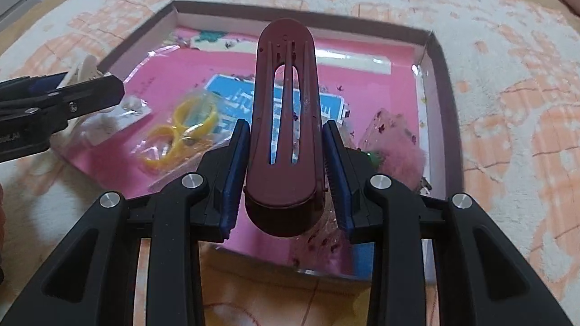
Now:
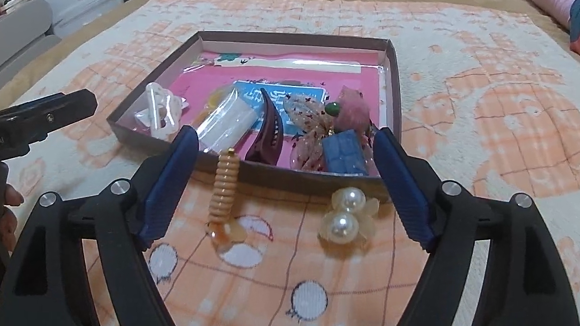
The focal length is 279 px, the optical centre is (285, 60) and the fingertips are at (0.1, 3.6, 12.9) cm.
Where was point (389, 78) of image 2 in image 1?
[432, 86]
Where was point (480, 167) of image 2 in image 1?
[537, 229]
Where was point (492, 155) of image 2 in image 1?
[549, 210]
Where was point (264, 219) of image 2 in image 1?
[249, 311]
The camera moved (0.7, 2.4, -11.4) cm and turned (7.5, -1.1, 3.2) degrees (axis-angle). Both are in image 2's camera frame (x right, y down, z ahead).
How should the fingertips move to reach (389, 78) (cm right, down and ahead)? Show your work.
In image 1: (432, 86)
Lens distortion: too large to triangulate
Depth by eye ~ 32.3 cm
Right of the camera ~ 12.7 cm
Down from the camera ~ 2.2 cm
From the fingertips = (right, down, depth) - fingertips = (12.7, 2.2, 32.3) - (0.1, 3.6, 12.9) = (12.6, -1.4, 19.4) cm
Is that point where the fingertips would close? no
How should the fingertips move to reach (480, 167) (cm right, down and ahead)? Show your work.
In image 1: (537, 229)
Lens distortion: too large to triangulate
Depth by eye ~ 20.2 cm
Right of the camera ~ 18.5 cm
Down from the camera ~ 10.2 cm
From the fingertips = (right, down, depth) - fingertips = (18.5, 10.2, 20.2) - (0.1, 3.6, 12.9) = (18.4, 6.6, 7.3) cm
Is that point where the fingertips would close? no
